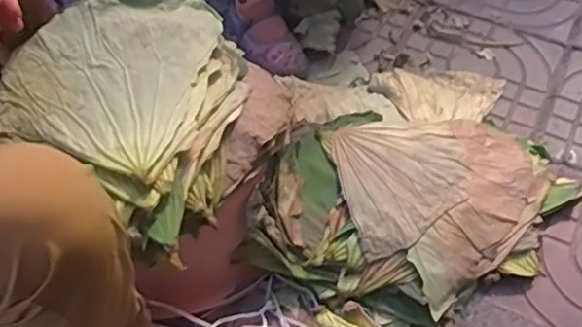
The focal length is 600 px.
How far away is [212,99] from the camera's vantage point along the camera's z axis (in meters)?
0.80

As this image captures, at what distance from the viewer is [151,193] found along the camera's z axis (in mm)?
694

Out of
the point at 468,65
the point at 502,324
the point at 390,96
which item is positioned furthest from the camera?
the point at 468,65

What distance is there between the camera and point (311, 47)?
113.9 centimetres

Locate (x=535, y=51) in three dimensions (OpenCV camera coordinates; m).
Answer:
(0.483, -0.222, 1.166)

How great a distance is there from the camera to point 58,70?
0.81 m

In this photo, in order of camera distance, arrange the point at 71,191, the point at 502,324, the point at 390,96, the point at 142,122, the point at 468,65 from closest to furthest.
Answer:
the point at 71,191
the point at 142,122
the point at 502,324
the point at 390,96
the point at 468,65

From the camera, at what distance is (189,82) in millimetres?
777

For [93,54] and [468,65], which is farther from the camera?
[468,65]

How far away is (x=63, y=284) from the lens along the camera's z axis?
1.589 feet

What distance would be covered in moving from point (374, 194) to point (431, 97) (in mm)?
243

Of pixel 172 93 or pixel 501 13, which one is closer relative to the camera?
pixel 172 93

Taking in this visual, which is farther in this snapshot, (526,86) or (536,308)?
(526,86)

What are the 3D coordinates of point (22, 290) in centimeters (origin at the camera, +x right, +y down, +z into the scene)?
(-20.3, 9.6, 47.1)

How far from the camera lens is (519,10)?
1.25m

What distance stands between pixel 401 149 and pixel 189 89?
0.35m

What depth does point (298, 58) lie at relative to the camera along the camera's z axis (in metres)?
1.11

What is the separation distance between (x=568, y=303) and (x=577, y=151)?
290 mm

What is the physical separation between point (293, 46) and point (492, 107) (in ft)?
1.25

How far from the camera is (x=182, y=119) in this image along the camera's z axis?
0.74 m

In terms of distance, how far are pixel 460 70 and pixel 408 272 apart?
0.46m

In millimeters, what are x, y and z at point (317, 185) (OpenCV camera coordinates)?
(41, 33, 911)

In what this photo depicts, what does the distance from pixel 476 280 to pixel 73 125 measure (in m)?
0.59
